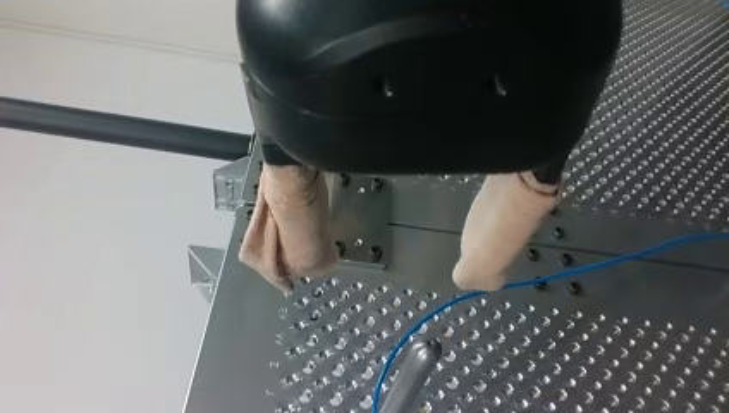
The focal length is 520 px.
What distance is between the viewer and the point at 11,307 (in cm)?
106.7

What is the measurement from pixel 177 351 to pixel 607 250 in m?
0.88

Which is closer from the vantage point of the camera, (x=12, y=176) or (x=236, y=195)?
(x=236, y=195)

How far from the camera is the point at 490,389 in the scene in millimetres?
368

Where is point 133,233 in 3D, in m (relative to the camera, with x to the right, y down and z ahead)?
(-0.560, 0.025, 1.237)

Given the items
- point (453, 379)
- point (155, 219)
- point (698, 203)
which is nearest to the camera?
point (453, 379)

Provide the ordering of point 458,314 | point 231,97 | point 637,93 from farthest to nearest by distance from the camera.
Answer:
point 231,97 > point 637,93 > point 458,314

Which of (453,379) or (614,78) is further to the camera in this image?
(614,78)

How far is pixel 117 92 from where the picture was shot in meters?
1.54

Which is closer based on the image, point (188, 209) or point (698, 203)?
point (698, 203)

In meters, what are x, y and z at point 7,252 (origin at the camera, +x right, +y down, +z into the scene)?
(-0.796, 0.064, 1.148)

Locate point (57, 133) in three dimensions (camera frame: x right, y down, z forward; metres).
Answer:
(-0.303, -0.086, 0.507)

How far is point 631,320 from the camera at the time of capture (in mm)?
431

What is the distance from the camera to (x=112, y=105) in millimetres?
1501

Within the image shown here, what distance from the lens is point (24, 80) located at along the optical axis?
1500mm

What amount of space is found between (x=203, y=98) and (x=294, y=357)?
139.5 cm

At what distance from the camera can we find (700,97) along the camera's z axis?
70.3cm

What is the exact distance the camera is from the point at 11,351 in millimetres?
1006

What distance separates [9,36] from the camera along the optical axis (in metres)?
1.61

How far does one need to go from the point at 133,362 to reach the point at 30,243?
15.67 inches

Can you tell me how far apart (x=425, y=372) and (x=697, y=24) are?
0.93 meters

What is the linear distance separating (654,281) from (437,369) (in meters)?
0.23

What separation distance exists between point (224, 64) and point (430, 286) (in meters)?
1.52
